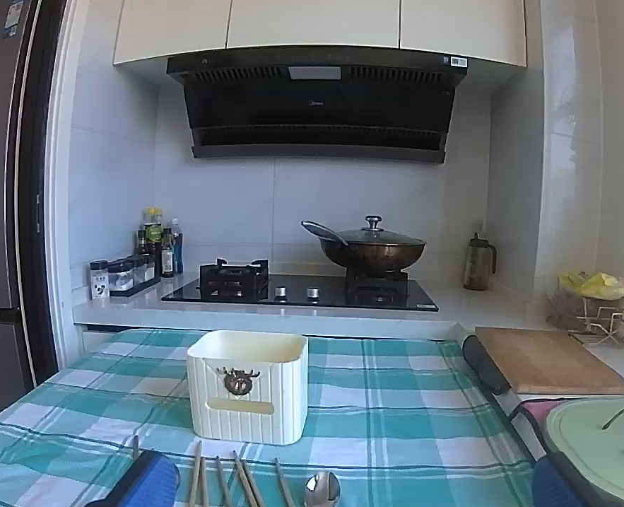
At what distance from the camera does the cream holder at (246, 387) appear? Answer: 0.548 m
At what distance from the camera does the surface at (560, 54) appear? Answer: 0.970 m
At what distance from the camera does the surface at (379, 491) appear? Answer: 0.448 m
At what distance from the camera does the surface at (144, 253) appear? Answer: 1.458 m
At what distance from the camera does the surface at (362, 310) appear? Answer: 1.077 m
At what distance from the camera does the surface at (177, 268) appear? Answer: 1.560 m
